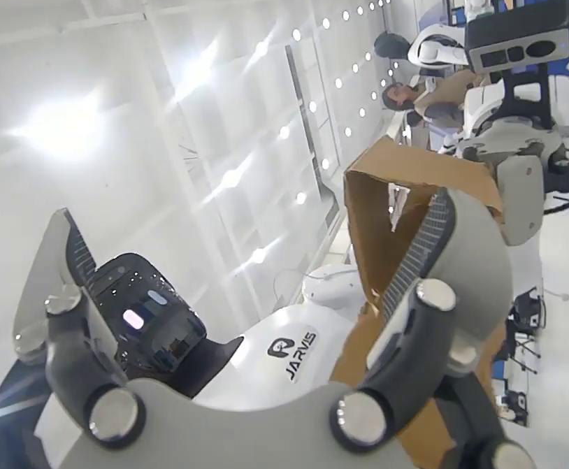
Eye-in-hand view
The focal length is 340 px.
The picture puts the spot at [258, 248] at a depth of 5.11m.
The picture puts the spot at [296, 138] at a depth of 5.60m.
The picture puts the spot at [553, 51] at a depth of 0.24m.
